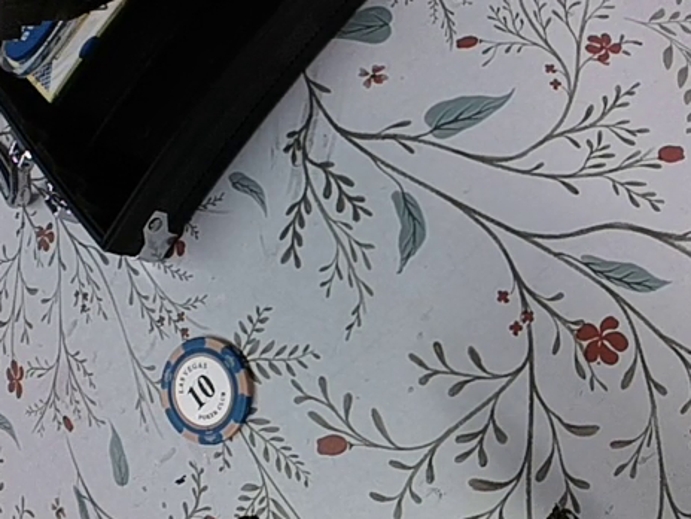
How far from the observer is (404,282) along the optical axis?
0.542 feet

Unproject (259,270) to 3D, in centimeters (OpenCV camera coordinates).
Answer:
(-3.1, 0.4, 18.3)

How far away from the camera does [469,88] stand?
0.562 ft

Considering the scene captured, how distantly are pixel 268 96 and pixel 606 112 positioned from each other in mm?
123

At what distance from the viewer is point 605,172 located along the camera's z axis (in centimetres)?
15.0

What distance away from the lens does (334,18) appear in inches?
7.27

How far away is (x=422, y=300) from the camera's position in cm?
16.2

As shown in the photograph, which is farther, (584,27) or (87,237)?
(87,237)

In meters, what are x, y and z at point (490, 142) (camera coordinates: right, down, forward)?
(0.049, -0.040, 0.165)

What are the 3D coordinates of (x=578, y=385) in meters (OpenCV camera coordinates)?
(0.071, 0.039, 0.141)

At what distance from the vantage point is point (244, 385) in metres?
0.173

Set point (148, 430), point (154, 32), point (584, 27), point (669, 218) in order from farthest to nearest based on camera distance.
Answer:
point (154, 32) → point (148, 430) → point (584, 27) → point (669, 218)

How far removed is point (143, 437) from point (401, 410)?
0.107 metres

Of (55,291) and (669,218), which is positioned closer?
(669,218)

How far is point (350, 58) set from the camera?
19.0 centimetres

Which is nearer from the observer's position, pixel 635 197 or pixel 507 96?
pixel 635 197

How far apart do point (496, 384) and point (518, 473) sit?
0.097 ft

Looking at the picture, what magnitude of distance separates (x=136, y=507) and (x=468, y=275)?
163mm

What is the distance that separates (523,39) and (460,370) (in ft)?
0.399

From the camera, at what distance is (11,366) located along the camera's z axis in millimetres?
223

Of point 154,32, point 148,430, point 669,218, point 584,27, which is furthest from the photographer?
point 154,32

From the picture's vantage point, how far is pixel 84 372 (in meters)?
0.204

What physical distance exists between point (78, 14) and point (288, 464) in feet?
0.612
